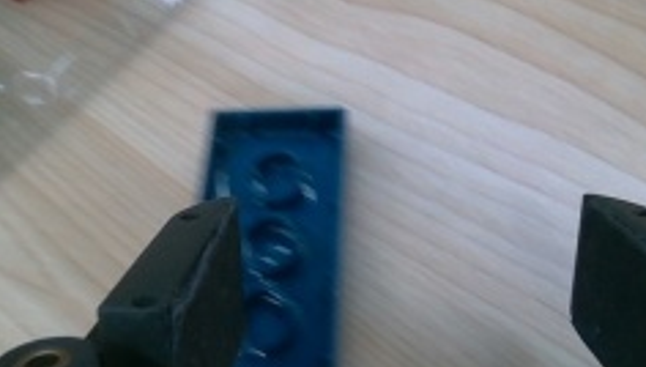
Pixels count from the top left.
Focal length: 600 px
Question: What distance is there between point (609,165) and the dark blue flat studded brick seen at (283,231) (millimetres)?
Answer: 77 millimetres.

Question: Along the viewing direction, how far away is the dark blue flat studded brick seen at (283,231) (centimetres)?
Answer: 13 centimetres.

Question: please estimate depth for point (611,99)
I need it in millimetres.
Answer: 143 millimetres.

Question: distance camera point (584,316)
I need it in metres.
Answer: 0.10 metres.

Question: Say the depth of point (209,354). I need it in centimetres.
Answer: 8 centimetres.

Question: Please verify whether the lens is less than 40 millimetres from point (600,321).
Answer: No.

